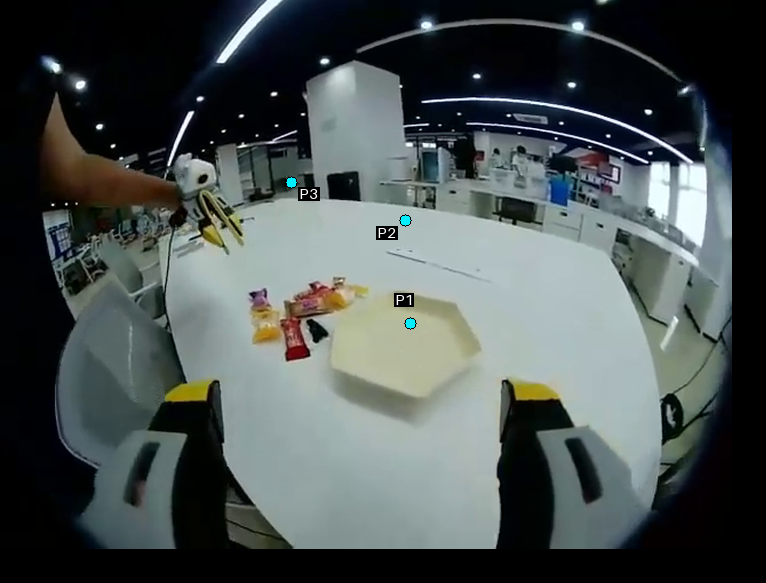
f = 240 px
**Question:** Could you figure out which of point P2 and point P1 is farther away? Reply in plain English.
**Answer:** Of point P2 and point P1, the more distant from the viewpoint is point P2.

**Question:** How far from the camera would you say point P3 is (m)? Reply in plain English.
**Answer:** From where the picture was taken, point P3 is about 5.386 metres away.

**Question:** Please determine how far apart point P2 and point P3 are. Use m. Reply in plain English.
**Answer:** From point P2 to point P3 it is 5.224 metres.

